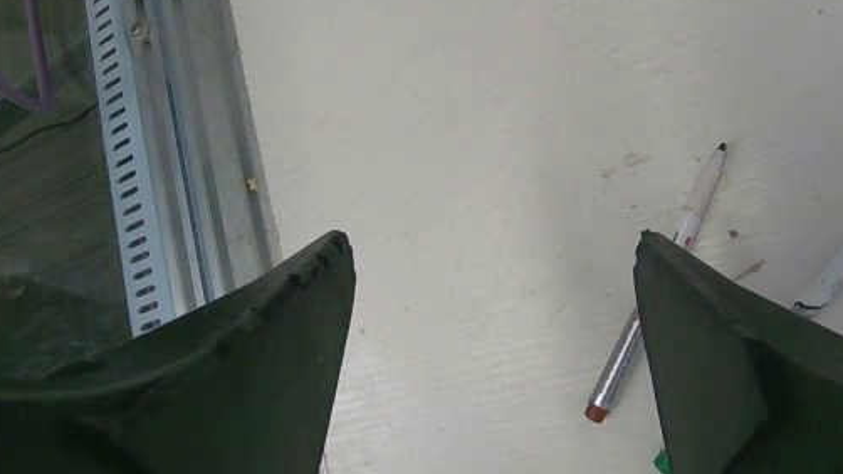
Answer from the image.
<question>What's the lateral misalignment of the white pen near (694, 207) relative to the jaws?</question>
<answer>8.4 cm right.</answer>
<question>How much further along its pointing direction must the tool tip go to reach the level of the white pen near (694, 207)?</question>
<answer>Around 8.5 cm to go.</answer>
